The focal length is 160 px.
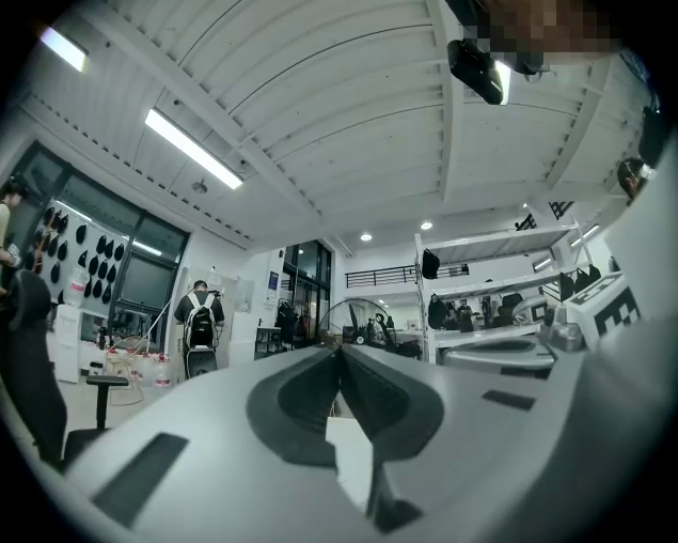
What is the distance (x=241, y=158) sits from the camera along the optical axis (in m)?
1.464

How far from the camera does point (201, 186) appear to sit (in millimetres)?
1327

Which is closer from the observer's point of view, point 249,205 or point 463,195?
point 463,195

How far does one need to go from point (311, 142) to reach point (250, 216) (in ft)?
5.749

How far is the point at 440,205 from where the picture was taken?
1.954 m

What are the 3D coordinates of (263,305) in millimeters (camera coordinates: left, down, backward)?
(1766, 792, -3524)

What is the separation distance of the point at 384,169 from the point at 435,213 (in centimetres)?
98.6

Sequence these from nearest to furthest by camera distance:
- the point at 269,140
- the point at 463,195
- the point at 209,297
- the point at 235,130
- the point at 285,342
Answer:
1. the point at 235,130
2. the point at 269,140
3. the point at 209,297
4. the point at 463,195
5. the point at 285,342

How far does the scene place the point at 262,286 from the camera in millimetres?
3574

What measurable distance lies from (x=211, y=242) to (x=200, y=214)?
21.95 inches

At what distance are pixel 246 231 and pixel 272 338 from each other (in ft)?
8.280

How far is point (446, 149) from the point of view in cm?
123.5

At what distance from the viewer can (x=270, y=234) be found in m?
3.105

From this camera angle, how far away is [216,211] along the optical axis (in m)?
2.304

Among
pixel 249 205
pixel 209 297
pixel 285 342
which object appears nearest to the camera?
pixel 209 297

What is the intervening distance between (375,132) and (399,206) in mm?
1141

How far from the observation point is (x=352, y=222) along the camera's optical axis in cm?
244.4

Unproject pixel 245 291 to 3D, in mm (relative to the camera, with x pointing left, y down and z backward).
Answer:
(1782, 382, -2800)

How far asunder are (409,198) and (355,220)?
2.902ft

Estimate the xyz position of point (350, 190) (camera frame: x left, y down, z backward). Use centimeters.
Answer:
(-16.2, -110.5, -206.2)

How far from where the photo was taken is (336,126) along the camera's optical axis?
1222mm

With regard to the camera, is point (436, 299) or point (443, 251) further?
point (443, 251)

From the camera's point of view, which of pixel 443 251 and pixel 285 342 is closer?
pixel 443 251
